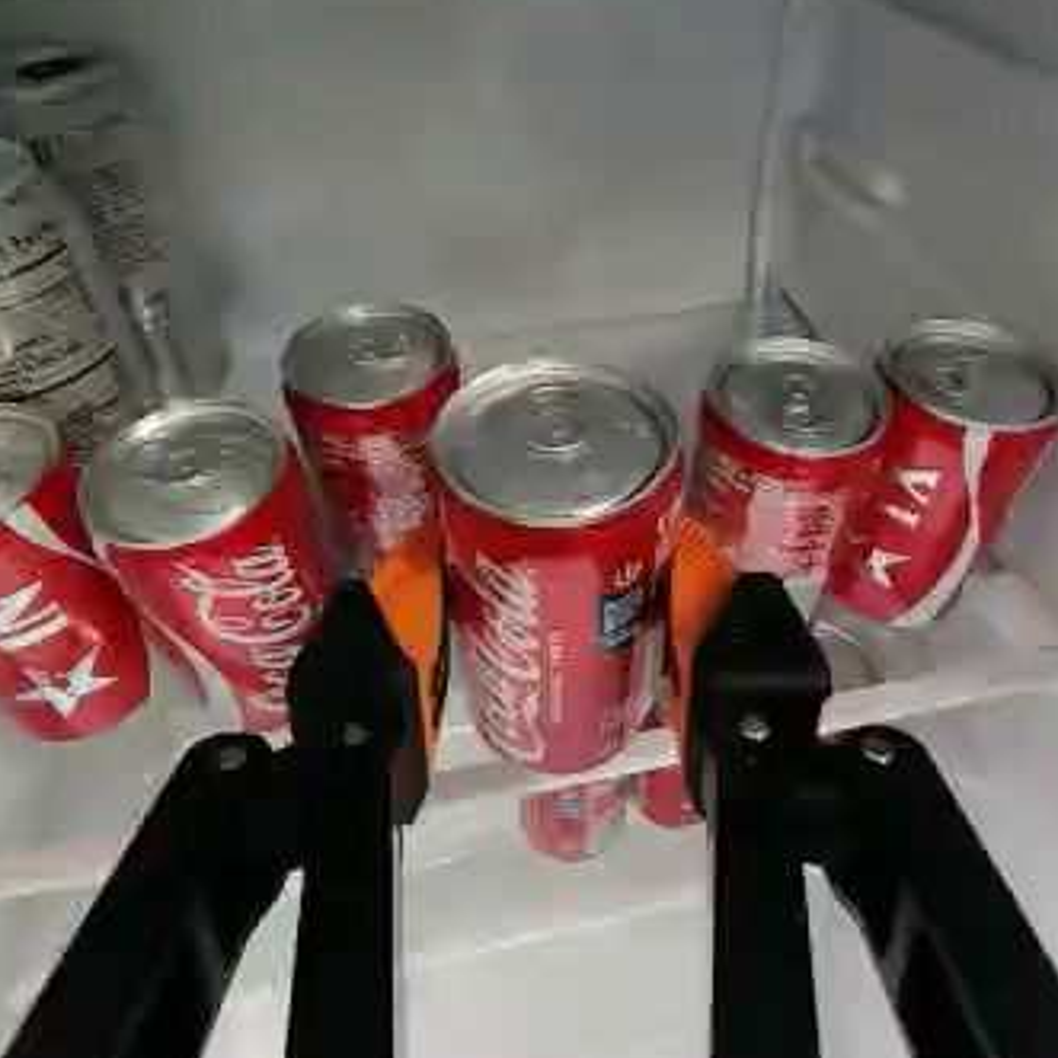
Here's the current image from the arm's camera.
red can visible: Yes.
